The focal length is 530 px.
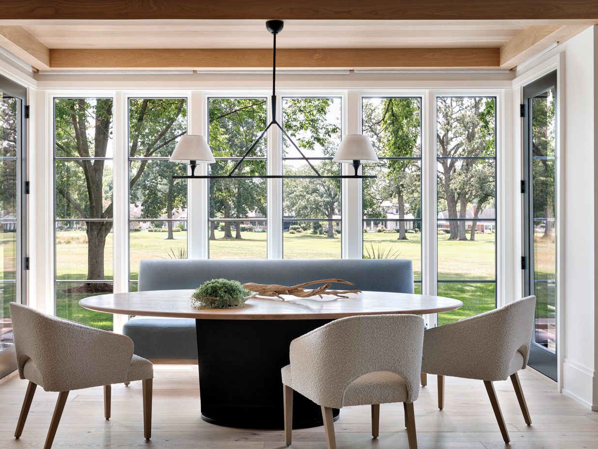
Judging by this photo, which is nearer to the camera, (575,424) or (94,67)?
(575,424)

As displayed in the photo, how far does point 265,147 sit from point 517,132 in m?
2.01

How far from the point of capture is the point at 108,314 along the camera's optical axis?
4380 mm

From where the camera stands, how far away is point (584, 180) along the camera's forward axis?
11.0 ft

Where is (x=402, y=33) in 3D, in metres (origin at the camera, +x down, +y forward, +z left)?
(-1.36, 3.84, -0.74)

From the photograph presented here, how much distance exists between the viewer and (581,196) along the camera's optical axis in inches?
133

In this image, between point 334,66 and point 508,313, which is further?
point 334,66

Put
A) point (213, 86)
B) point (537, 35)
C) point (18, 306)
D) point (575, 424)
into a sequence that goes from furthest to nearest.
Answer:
1. point (213, 86)
2. point (537, 35)
3. point (575, 424)
4. point (18, 306)

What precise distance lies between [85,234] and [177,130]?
1.15 meters

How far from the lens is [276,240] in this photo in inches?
173

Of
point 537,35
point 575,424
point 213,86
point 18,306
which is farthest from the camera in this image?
point 213,86

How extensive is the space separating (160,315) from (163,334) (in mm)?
1229

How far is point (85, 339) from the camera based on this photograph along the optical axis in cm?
237

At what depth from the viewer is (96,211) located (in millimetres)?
4315

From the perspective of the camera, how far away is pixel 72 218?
14.1ft

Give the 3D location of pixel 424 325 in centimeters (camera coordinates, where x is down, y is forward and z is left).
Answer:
(43, 231, -54)

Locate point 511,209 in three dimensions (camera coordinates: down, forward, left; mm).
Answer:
(-123, 4343, -1701)

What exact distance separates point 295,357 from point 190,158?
132 centimetres

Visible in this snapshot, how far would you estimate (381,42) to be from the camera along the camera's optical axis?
4060 mm

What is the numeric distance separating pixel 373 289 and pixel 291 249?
777 millimetres

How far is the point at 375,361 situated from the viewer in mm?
2181

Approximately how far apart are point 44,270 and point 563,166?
3.92 metres

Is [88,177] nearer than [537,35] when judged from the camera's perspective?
No
